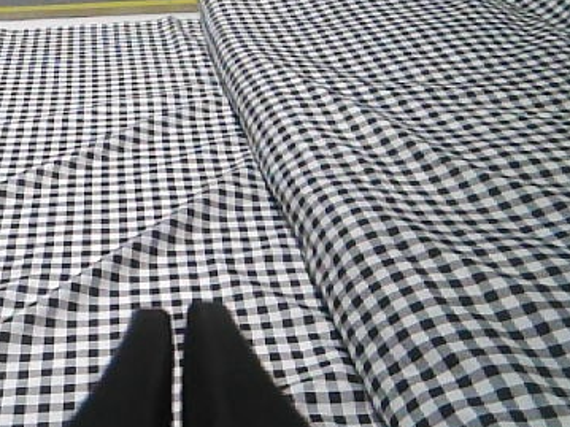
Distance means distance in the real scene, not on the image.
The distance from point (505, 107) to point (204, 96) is 17.3 inches.
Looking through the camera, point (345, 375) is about 28.0 inches away.
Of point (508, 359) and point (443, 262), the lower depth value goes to point (508, 359).
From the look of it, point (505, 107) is 39.0 inches from the camera.
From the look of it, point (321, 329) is 30.3 inches from the camera.
